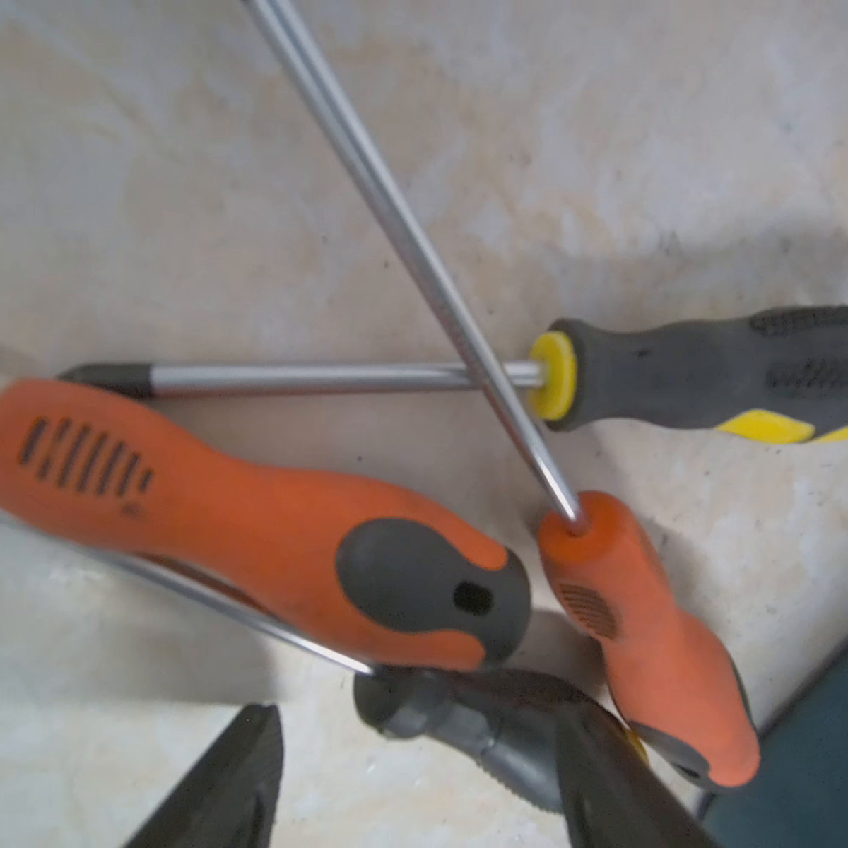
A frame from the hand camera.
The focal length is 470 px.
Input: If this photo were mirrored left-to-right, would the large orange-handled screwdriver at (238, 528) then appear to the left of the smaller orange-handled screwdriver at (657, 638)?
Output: No
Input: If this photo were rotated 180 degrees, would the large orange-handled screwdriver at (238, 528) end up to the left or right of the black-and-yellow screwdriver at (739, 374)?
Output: Right
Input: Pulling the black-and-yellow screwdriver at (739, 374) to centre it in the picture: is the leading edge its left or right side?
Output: Left
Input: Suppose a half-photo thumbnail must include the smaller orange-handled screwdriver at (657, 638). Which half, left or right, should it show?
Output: Right
